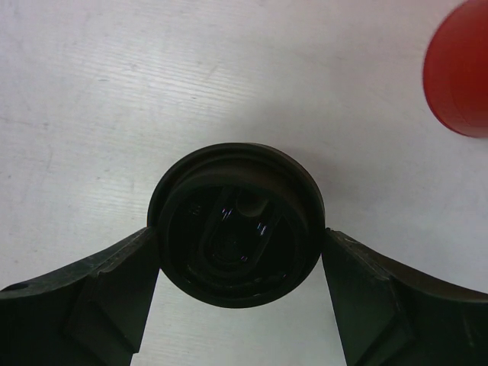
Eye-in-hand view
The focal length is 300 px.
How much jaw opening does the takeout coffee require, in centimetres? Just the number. 8
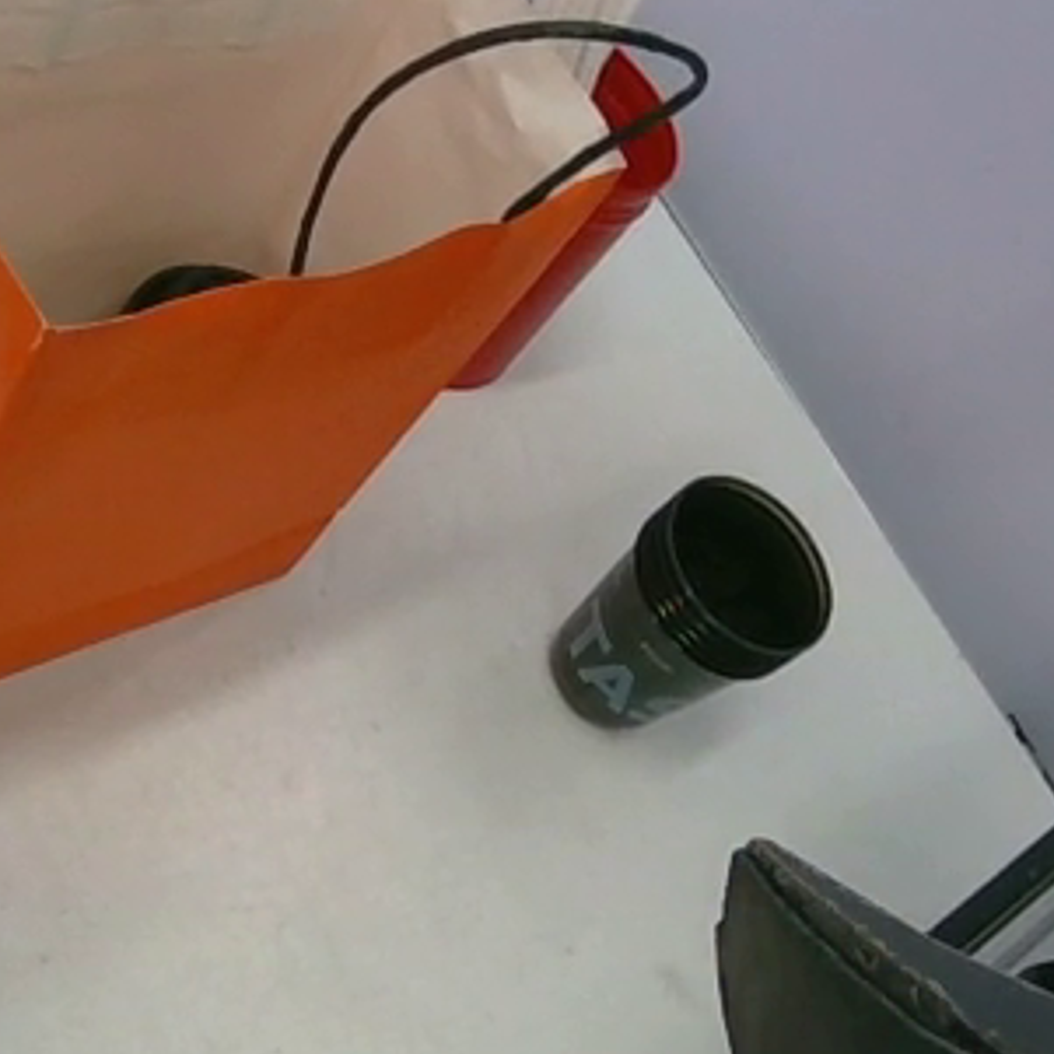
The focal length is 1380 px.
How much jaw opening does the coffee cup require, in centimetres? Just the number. 7
